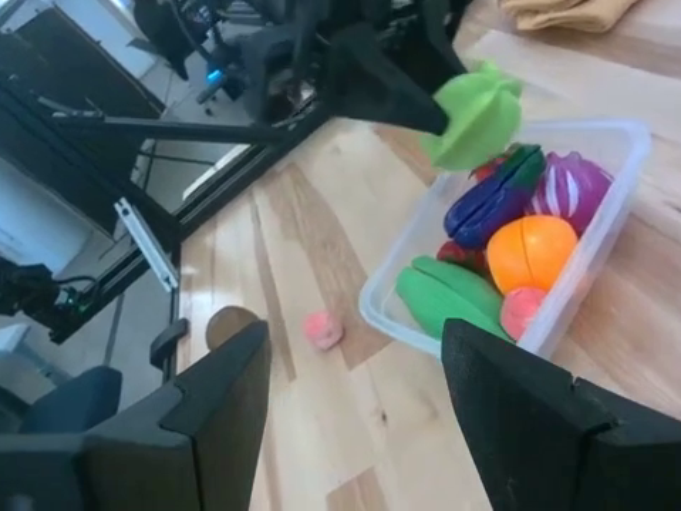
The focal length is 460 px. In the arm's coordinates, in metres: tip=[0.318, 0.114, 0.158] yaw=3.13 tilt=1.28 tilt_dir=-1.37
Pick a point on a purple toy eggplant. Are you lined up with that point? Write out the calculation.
Purple toy eggplant: pixel (489, 205)
Going straight down, the gripper lands: below the image
Gap right in the image ≈ 0.037 m
Gap up in the image ≈ 0.161 m
Image right, in the arm's axes = (cos(yaw), sin(yaw)) = (cos(3.13), sin(3.13)) = (-1.000, 0.012)
Image up, in the arm's axes = (-sin(yaw), cos(yaw)) = (-0.012, -1.000)
Move = gap right × image right + gap up × image up = 0.037 × (-1.000, 0.012) + 0.161 × (-0.012, -1.000) = (-0.039, -0.161) m
New position = tip + move = (0.318, 0.114) + (-0.039, -0.161) = (0.279, -0.047) m
Distance to move = √((-0.039)² + (-0.161)²) = 0.166 m
Lined up (within 0.02 m)? 0.166 ≥ 0.02, so no
